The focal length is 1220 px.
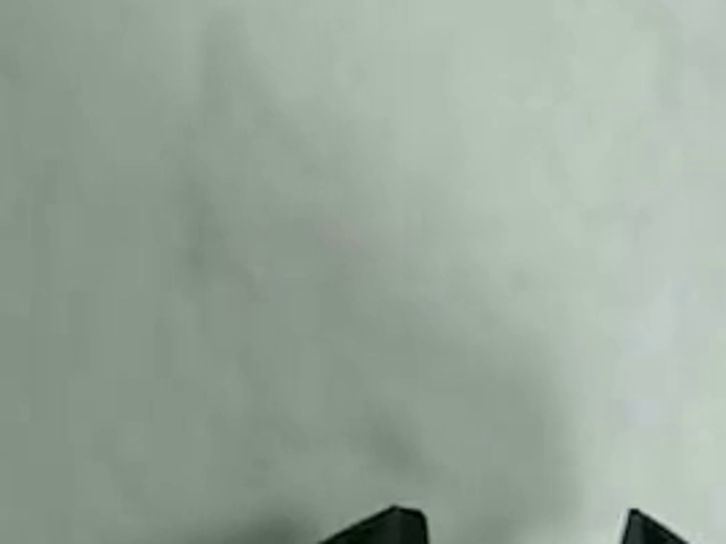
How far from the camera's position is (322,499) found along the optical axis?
130mm

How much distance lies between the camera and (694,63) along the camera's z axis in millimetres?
134

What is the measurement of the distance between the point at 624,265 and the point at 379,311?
27 millimetres

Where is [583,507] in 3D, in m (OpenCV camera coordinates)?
(0.024, 0.026, 0.132)

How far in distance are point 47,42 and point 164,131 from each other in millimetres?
14

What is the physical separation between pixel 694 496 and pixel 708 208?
1.27 inches

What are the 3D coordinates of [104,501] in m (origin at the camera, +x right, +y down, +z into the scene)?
(-0.027, 0.024, 0.129)

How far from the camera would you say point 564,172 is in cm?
13.3

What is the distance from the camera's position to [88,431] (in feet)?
0.425

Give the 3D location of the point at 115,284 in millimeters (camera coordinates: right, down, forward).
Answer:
(-25, 1, 130)

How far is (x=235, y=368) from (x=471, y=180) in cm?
3.2

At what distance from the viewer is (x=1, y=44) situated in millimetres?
131

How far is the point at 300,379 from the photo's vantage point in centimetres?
13.1

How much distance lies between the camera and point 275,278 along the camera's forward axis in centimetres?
13.1

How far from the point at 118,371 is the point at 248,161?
26 mm

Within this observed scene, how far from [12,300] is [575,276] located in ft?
0.192

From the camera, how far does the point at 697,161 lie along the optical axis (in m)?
0.134

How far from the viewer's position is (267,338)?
13.1cm
